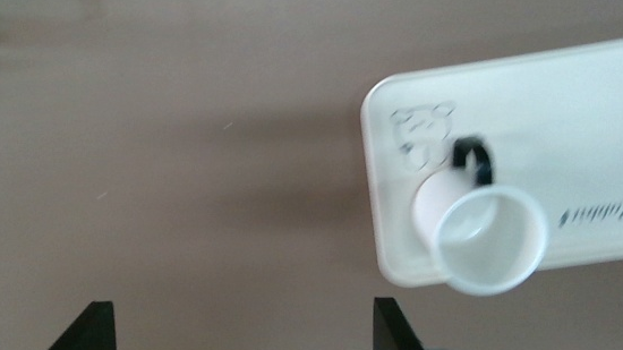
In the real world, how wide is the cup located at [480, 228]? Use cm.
12.0 cm

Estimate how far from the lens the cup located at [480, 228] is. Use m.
0.450 m

